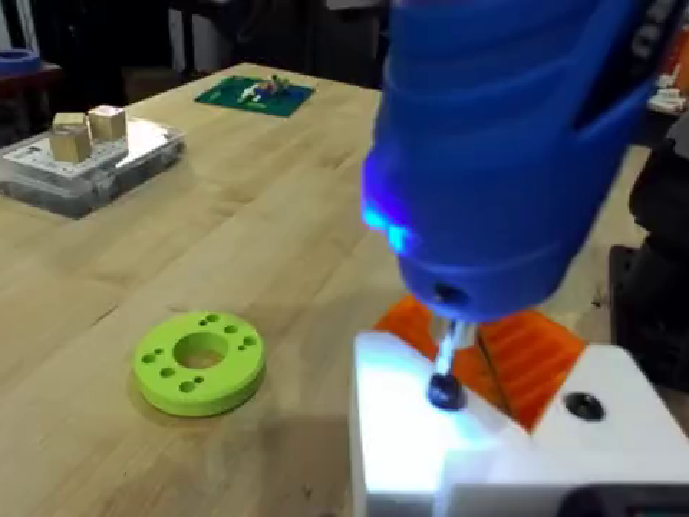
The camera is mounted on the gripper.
Which has the larger distance to the camera, pixel (78, 381) or the screw at (447, 388)? pixel (78, 381)
Say the depth of pixel (58, 364). Answer in inches. approximately 14.2 inches
Tell me how far it is between the screw at (447, 388) and pixel (78, 381). Answer in inches. approximately 13.1 inches
Tell me the distance from the viewpoint to pixel (671, 154). Answer in inches. approximately 15.1 inches
Estimate the real-world distance between pixel (48, 152) and pixel (671, 154). Answer in inches. approximately 22.5 inches
Please tell me the depth of pixel (471, 217) as seen from the camera. Answer in inches. approximately 3.6 inches
What's the z-distance of pixel (48, 152) from the camera? Answer in inches. approximately 21.4 inches
